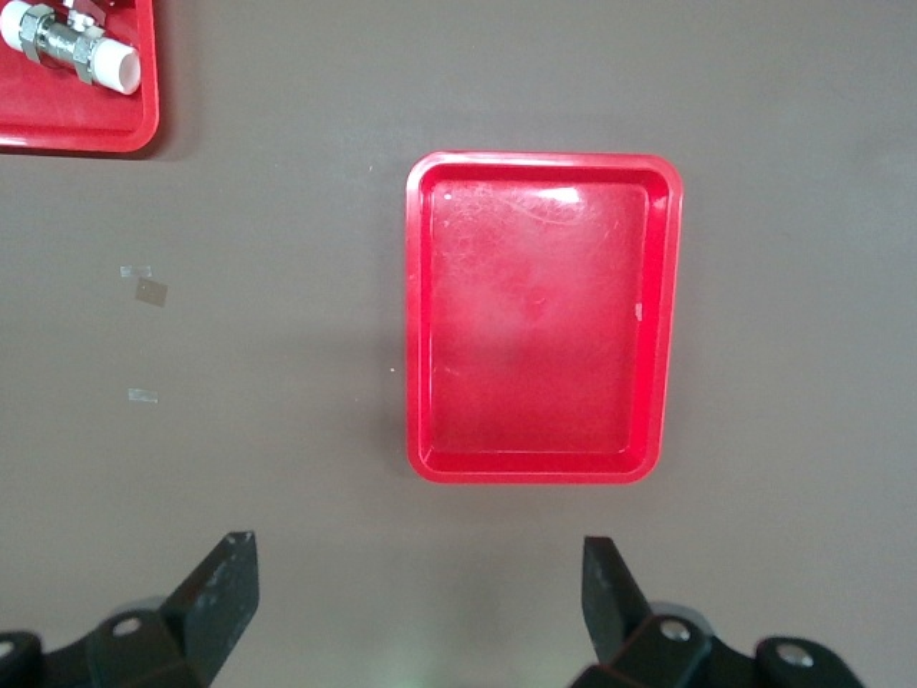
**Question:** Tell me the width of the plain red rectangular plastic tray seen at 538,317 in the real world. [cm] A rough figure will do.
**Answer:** 27 cm.

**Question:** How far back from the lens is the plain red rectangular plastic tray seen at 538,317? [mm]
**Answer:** 575 mm.

